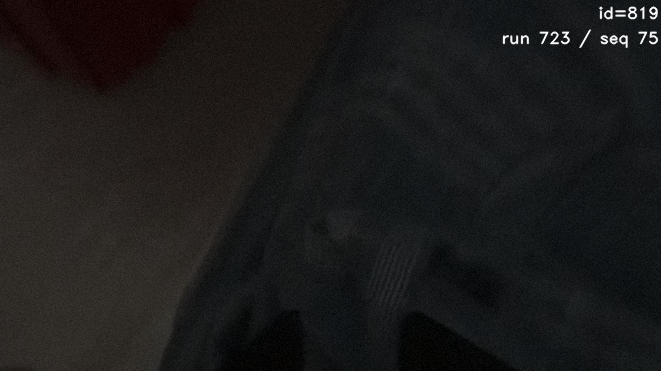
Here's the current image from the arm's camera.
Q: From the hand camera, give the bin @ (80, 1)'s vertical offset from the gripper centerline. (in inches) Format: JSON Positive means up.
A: {"up_in": 3.0}
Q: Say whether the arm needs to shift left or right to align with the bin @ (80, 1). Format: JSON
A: {"estimate": "left"}
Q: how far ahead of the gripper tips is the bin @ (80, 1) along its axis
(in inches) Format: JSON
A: {"estimate_in": 6.1}
